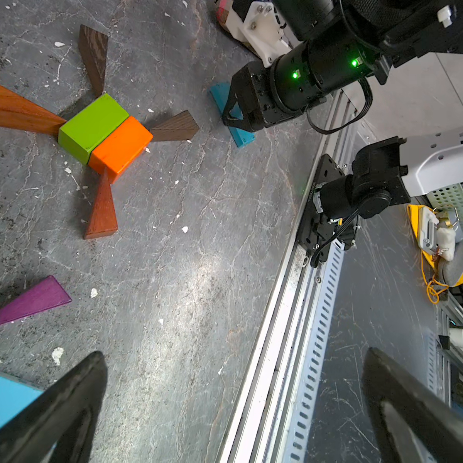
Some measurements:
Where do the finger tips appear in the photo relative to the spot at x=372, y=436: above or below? Above
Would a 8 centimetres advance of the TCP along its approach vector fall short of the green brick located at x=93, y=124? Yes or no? Yes
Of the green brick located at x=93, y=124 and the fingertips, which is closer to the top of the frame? The green brick located at x=93, y=124
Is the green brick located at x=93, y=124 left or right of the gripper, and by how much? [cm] left by 13.3
